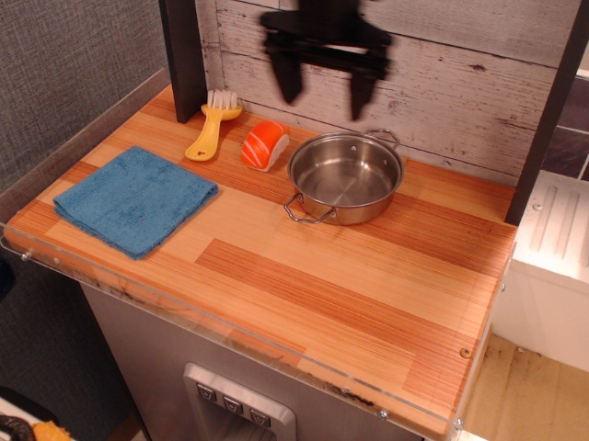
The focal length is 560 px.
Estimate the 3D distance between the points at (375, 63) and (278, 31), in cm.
7.7
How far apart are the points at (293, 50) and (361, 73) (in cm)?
5.8
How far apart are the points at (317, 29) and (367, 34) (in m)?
0.034
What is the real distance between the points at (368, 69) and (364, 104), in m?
0.033
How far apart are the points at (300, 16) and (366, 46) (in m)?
0.048
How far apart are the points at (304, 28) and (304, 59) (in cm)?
3.2
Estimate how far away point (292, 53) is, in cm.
41.0
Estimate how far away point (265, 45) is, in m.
0.416
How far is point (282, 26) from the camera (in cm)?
39.3
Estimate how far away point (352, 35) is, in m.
0.378
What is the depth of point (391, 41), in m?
0.369
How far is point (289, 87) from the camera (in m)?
0.430
